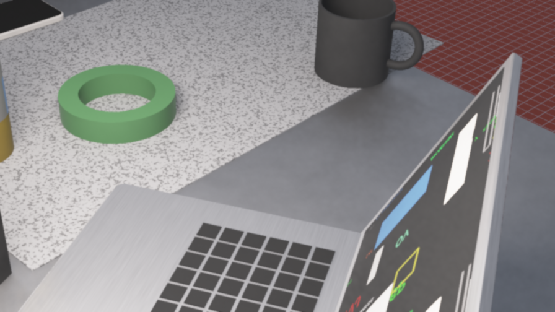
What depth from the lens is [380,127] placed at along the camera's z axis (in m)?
0.862

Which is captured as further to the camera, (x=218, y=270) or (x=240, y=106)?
(x=240, y=106)

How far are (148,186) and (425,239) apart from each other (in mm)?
323

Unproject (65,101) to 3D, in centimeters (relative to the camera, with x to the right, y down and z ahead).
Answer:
(-20.5, -5.2, 83.3)

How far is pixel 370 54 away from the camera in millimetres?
905

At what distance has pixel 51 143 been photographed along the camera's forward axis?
0.816 m

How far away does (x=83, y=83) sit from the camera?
0.864 meters

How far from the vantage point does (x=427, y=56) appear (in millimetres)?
2808

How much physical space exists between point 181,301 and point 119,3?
1.835 feet

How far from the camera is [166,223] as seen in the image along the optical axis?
0.702m

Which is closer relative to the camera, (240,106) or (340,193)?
(340,193)

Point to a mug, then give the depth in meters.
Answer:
[360, 42], 0.894 meters

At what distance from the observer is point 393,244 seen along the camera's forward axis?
578 millimetres

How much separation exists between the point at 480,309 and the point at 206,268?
0.316 m

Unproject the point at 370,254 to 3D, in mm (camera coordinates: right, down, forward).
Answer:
(68, 71, 624)

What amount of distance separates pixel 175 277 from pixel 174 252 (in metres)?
0.030

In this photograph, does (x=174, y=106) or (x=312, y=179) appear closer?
(x=312, y=179)

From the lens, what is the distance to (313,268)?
0.661 meters
